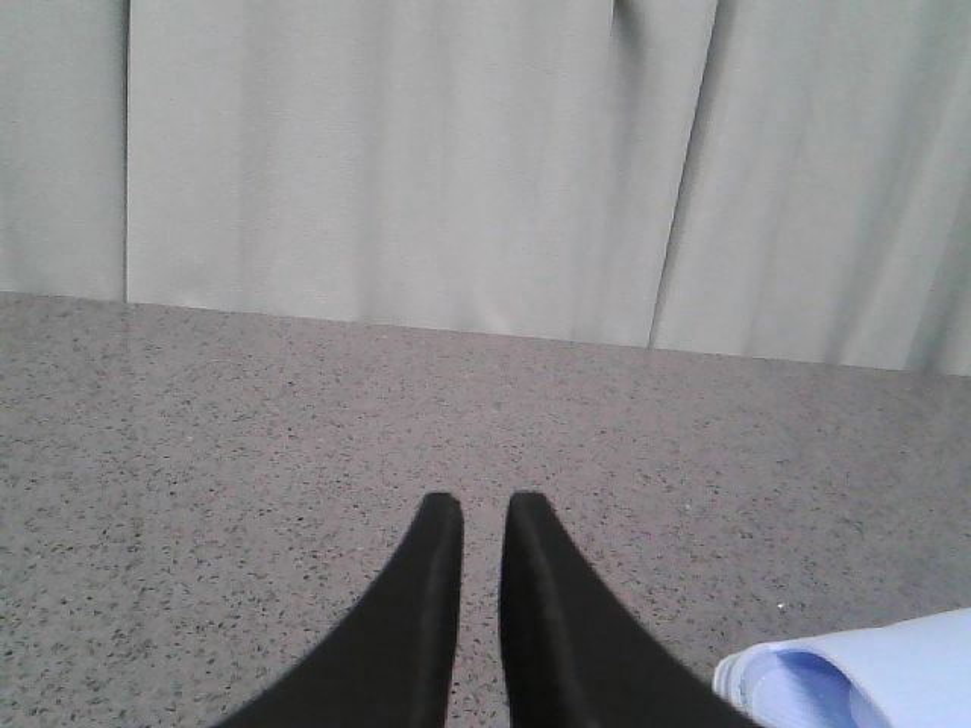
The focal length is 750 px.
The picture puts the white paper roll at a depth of 29 centimetres.
